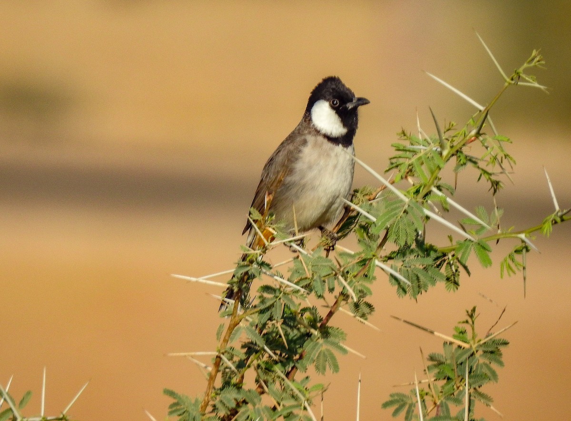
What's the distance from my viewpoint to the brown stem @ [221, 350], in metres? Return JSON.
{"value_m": 0.631}

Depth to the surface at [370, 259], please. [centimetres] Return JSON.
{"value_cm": 64.1}

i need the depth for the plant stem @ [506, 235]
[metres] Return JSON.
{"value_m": 0.611}

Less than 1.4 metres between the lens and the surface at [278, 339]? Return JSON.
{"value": true}

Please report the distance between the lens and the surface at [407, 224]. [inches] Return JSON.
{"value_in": 25.0}

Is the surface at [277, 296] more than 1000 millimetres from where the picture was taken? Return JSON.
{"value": false}

